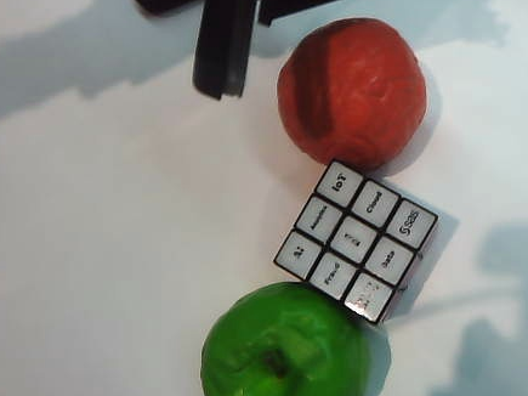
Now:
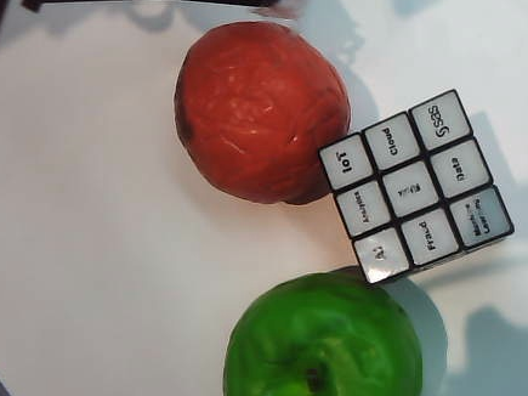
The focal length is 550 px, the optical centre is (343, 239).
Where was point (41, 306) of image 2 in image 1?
[34, 343]
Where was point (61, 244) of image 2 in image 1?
[54, 288]
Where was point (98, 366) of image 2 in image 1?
out of view
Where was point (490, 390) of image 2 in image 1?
out of view
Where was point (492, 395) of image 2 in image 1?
out of view
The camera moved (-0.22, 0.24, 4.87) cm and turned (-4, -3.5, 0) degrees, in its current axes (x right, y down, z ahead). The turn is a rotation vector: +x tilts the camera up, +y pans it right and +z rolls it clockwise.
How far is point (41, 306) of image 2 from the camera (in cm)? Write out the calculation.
Same point in image 1: (34, 343)
Lens distortion: small
Corrected for the turn = (34, 343) rotated by (4, 3.5, 0) degrees = (80, 301)
Disparity in x = 80 - 41 = 39 px
Pixels from centre = 80 - 343 = -263 px
Depth = (focal length * move right - pixels from centre * move ahead) / disparity = (550 * (-0.22) - (-263) * 4.87) / 39 = (-121 - (-1280.81)) / 39 = 1159.81 / 39 = 29.7 cm
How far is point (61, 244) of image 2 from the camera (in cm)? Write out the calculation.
Same point in image 1: (54, 288)
Lens distortion: small
Corrected for the turn = (54, 288) rotated by (4, 3.5, 0) degrees = (97, 249)
Disparity in x = 97 - 61 = 36 px
Pixels from centre = 97 - 343 = -246 px
Depth = (focal length * move right - pixels from centre * move ahead) / disparity = (550 * (-0.22) - (-246) * 4.87) / 36 = (-121 - (-1198.02)) / 36 = 1077.02 / 36 = 29.9 cm
